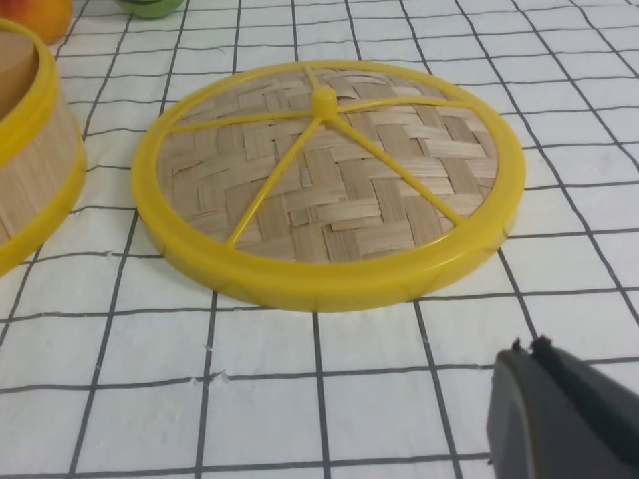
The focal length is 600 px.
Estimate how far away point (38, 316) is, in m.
0.294
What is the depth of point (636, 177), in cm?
34.7
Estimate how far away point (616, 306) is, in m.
0.281
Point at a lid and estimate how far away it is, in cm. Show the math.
Pixel: (329, 186)
Edges: (132, 186), (524, 186)
Size in pixels = 524 - 132 = 392 px
Physical size: about 21.1 cm
Depth = focal length * physical size / size in pixels = 600 * 21.1 / 392 = 32.3 cm
